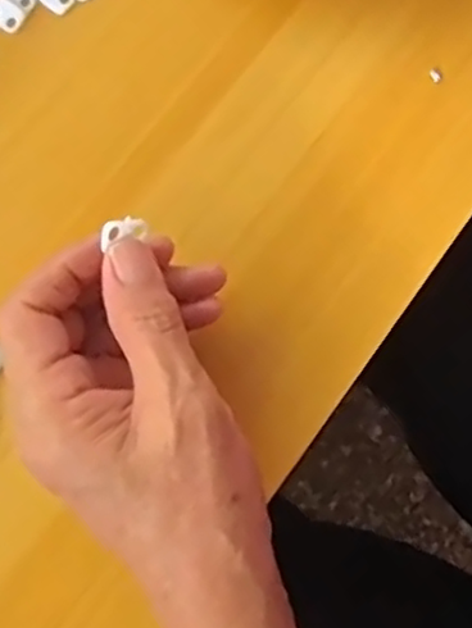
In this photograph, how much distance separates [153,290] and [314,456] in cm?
59.5

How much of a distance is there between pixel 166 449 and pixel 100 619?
0.12 m

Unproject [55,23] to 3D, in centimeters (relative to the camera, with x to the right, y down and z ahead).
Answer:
(-8.3, -13.4, 36.1)

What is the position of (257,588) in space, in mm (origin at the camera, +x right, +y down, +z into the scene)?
(7, 86, 266)

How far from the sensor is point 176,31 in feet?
1.15

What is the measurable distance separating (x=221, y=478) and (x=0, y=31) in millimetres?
231

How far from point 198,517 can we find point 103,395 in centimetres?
4.9

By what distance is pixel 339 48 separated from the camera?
33.5 cm

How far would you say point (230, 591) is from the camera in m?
0.26

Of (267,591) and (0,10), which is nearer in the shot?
(267,591)

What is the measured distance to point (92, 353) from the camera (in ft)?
0.97

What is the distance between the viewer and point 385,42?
33.5 centimetres

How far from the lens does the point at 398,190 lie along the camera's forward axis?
33.5cm

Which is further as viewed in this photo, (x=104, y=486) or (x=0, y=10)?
(x=0, y=10)

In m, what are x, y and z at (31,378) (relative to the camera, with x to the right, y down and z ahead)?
(-0.063, 0.019, 0.261)

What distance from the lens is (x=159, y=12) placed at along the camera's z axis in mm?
353

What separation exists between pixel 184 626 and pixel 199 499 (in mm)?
42

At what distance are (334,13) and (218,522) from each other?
0.703 ft

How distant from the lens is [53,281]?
0.28 m

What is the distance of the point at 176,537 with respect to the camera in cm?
26.1
